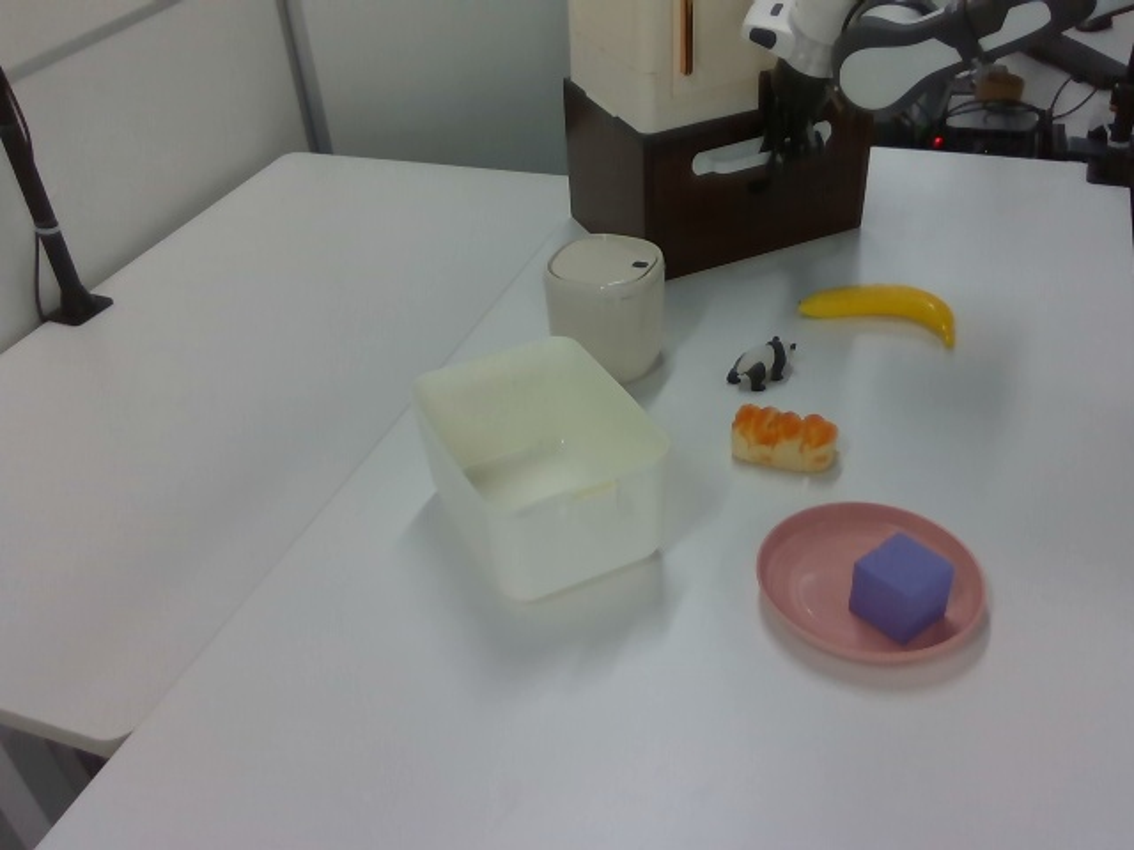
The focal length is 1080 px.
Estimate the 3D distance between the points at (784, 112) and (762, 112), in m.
0.066
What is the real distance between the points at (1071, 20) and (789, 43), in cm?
32.1
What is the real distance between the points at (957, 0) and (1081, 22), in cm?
16.6
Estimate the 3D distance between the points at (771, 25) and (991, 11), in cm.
28.1
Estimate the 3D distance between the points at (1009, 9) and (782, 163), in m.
0.425
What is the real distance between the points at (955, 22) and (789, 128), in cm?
32.6
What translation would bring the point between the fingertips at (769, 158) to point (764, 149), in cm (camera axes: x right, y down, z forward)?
-0.7, -1.1, 0.0
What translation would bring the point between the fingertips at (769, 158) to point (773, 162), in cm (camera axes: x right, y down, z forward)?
0.1, 1.0, -2.1
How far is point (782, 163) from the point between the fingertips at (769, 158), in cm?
2.9
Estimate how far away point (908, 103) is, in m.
1.096
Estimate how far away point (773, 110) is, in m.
1.336
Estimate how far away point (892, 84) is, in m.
1.074
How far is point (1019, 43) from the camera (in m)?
0.999
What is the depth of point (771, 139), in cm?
139.2
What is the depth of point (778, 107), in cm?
133.3
